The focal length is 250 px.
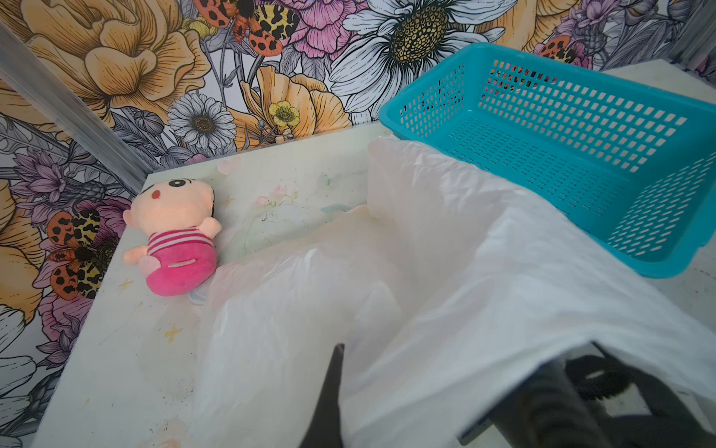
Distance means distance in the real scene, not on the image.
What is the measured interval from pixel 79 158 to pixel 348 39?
1.727 feet

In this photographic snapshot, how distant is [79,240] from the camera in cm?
43.2

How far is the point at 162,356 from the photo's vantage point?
332 mm

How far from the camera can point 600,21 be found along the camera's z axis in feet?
1.554

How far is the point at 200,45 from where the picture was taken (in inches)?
16.23

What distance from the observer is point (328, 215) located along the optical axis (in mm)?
423

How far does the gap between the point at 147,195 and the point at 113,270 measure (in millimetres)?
156

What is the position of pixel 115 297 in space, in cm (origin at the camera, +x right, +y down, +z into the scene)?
(-36.4, 11.7, 38.9)

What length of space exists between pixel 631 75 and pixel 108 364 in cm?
101.3

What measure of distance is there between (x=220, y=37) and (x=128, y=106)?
0.227 m

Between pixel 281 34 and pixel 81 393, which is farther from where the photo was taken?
pixel 281 34

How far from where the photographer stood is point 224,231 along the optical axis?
432mm

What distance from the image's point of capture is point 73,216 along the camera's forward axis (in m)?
0.431

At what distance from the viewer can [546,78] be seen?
40.4cm

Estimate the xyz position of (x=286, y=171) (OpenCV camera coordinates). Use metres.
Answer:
(-0.125, -0.083, 0.492)

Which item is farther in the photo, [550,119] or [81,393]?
[550,119]
